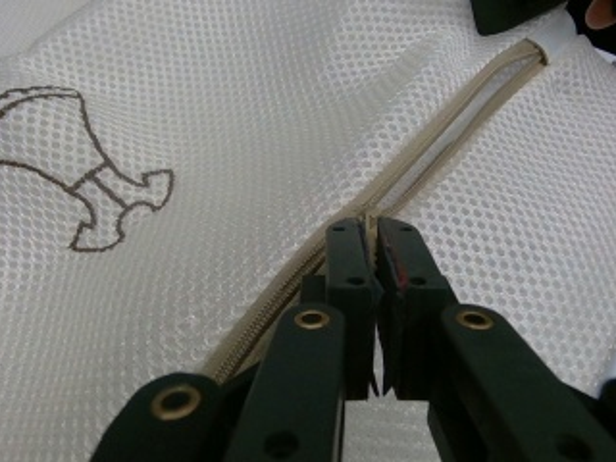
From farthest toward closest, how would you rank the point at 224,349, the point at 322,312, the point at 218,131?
the point at 218,131 → the point at 224,349 → the point at 322,312

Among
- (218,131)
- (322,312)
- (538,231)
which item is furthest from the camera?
(218,131)

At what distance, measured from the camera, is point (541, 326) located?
12.1cm

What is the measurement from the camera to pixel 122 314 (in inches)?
5.46

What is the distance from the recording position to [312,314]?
0.236ft

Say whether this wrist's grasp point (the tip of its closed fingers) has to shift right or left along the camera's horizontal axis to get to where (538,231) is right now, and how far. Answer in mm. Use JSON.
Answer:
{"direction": "right", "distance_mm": 67}

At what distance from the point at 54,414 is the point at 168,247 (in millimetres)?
63

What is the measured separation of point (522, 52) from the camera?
177mm

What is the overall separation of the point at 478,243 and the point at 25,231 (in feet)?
0.56

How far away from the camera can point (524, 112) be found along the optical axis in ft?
0.55

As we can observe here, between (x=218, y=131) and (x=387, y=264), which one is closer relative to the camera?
(x=387, y=264)

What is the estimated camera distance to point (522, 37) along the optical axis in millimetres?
179

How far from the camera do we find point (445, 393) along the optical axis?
68 mm

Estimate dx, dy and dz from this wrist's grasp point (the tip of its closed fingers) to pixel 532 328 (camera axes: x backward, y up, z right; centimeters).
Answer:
(-0.6, -2.1, 5.1)

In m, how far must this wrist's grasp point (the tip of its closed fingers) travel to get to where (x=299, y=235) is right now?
0.02

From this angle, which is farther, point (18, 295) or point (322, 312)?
point (18, 295)

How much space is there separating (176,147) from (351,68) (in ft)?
0.31

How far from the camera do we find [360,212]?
4.82 inches

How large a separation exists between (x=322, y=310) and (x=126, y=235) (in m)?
0.13

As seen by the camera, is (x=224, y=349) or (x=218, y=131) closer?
(x=224, y=349)

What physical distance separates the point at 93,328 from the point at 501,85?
0.590ft

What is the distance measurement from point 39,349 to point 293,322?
112mm

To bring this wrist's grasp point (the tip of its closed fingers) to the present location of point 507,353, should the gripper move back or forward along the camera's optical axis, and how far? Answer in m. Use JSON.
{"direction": "back", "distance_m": 0.053}

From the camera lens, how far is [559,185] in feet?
0.52

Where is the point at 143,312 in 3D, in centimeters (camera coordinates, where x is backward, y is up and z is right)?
(-13.4, -2.6, -5.2)

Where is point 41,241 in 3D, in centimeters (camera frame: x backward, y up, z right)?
(-16.9, -0.4, -10.5)

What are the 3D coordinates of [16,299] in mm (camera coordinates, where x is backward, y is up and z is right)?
(-150, -24, -102)
